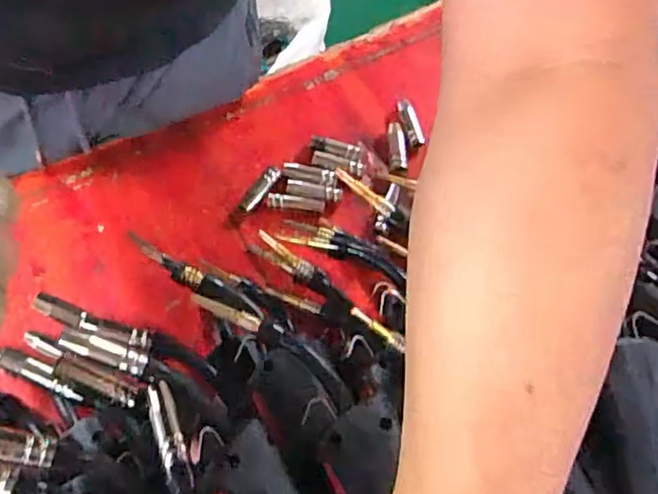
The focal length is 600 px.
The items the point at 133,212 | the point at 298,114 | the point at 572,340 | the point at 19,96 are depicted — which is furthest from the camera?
the point at 298,114

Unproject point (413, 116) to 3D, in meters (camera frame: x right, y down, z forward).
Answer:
(0.084, -0.134, 0.607)

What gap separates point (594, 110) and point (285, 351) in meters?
0.237

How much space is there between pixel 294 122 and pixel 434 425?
40.6 centimetres

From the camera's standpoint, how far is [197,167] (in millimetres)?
567

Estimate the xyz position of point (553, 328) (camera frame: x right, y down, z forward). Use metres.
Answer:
(0.082, 0.029, 0.238)

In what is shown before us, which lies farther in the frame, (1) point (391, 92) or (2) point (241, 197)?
(1) point (391, 92)

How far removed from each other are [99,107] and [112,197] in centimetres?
8.9

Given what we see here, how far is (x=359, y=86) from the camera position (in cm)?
63.7

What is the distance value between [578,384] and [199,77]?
0.393m

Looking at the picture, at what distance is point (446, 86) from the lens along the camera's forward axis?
279 millimetres

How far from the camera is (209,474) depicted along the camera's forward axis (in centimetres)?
35.8

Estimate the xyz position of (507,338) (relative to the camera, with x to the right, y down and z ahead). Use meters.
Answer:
(0.067, 0.034, 0.242)

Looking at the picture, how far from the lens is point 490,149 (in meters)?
0.263

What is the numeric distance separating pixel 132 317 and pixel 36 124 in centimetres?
18.3

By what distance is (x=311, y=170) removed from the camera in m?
0.568

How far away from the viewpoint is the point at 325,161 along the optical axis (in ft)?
1.873

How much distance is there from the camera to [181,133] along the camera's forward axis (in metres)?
0.581

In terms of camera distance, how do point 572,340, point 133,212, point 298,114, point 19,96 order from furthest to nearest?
point 298,114, point 133,212, point 19,96, point 572,340

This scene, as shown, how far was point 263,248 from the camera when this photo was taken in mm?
532

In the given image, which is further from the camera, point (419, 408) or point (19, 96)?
point (19, 96)

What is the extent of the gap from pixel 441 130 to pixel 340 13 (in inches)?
62.60

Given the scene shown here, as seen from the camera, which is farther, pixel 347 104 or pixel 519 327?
pixel 347 104
